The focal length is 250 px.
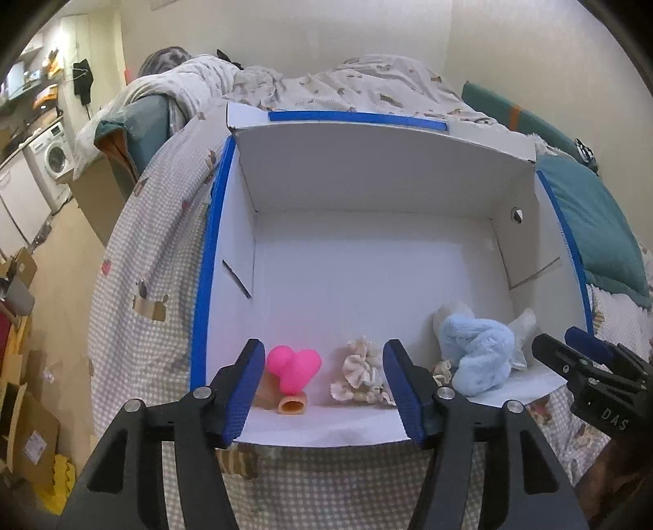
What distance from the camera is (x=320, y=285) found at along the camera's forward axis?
0.865 feet

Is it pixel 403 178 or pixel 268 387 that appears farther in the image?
pixel 403 178

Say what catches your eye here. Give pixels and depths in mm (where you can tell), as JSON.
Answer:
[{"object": "checked quilt", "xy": [135, 261], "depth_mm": 272}, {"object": "washing machine", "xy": [52, 159]}, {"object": "cream scrunchie", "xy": [358, 372], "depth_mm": 206}, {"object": "large white box", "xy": [367, 179], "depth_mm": 249}, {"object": "pink squishy toy", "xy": [294, 367], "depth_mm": 193}]

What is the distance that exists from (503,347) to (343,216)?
22.3 cm

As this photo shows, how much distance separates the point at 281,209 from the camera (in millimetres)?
292

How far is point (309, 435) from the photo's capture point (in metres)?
0.118

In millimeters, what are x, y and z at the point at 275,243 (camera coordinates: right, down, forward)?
(-55, -39, 281)

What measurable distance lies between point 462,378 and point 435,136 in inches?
8.39

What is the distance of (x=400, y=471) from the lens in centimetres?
17.1

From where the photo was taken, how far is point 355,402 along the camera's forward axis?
0.663 ft

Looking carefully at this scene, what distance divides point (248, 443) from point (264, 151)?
227mm

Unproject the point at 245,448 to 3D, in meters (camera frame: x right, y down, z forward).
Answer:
(-0.067, 0.148, 0.173)

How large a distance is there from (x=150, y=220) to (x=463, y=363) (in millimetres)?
416

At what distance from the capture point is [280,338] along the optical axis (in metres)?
0.242

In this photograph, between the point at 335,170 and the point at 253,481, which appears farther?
the point at 335,170

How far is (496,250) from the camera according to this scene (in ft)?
0.945

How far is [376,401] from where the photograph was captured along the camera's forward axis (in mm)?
195
